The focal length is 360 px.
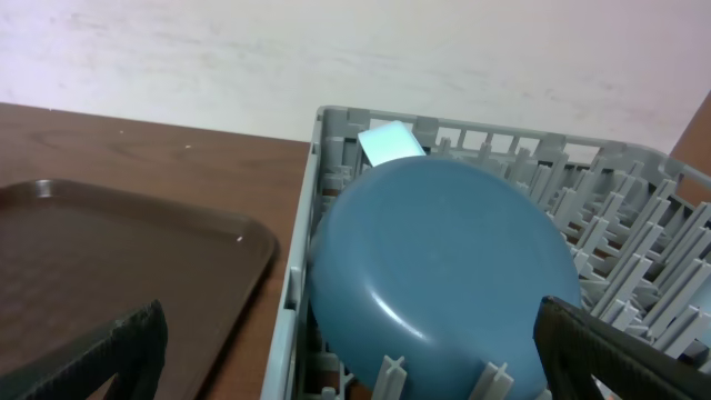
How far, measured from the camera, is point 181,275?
0.32m

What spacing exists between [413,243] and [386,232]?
18 millimetres

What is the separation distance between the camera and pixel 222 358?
0.851ft

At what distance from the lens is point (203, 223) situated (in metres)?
0.39

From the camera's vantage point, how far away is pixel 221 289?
311 millimetres

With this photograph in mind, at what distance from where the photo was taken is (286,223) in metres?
0.41

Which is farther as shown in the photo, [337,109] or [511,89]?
[511,89]

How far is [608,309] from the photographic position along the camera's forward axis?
322mm

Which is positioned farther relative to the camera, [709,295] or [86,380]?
[709,295]

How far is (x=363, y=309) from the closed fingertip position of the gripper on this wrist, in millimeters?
106

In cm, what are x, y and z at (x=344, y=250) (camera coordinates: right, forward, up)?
(-0.4, 21.7, -3.2)

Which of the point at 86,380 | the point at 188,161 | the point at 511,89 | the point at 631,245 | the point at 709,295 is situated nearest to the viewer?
the point at 86,380

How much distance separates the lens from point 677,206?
1.491 feet

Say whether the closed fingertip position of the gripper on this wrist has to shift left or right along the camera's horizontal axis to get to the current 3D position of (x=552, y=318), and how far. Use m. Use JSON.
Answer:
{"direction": "right", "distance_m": 0.046}

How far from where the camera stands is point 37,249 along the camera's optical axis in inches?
12.70

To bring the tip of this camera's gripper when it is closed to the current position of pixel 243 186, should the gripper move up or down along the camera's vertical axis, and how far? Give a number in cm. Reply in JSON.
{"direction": "up", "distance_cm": 5.0}

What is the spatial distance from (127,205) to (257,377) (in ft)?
0.85

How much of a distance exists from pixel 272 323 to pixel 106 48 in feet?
1.71

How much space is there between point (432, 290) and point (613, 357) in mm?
136

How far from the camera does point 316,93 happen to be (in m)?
0.57

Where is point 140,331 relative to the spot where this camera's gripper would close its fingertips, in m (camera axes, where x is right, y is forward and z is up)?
(-0.047, -0.015, 0.005)

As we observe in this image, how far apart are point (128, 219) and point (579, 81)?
2.130 feet

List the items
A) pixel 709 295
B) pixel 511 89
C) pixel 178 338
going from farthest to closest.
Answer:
pixel 511 89 > pixel 709 295 > pixel 178 338

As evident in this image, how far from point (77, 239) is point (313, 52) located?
0.39 metres

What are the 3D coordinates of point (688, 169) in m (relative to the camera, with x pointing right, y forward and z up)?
(0.432, 0.459, 0.037)

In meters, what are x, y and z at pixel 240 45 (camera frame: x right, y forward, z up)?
(-0.167, 0.538, 0.229)

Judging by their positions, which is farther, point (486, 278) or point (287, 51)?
point (287, 51)
